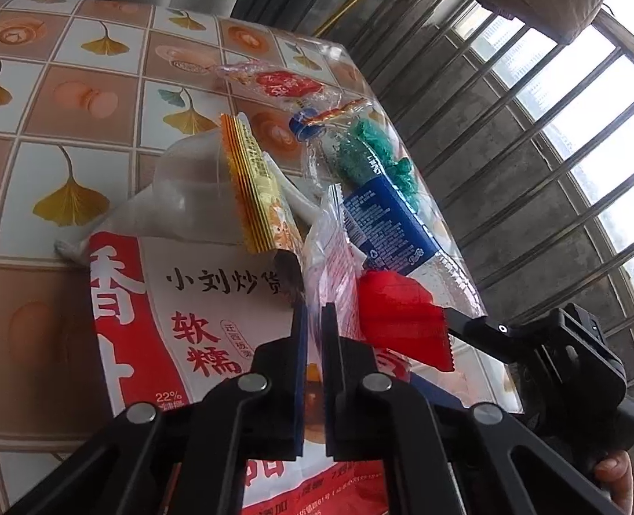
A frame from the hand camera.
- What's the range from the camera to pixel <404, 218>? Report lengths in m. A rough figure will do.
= 0.27
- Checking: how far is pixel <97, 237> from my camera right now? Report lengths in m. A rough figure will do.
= 0.18
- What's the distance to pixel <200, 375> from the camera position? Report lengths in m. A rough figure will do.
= 0.14
